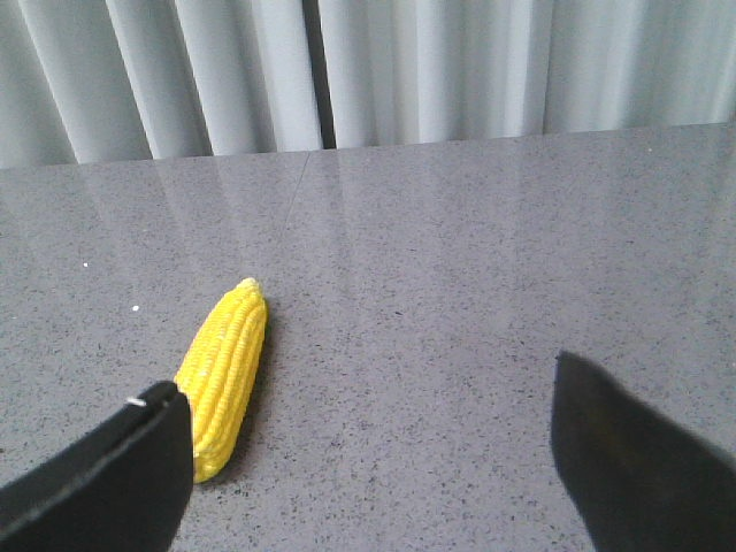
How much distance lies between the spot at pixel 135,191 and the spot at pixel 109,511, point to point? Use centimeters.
67.6 centimetres

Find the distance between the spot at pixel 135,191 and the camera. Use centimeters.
70.2 centimetres

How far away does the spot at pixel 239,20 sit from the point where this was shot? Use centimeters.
72.1 centimetres

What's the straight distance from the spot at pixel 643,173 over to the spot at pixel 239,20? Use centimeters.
51.7 centimetres

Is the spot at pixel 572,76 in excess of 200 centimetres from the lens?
no

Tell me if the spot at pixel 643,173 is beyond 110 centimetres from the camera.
no

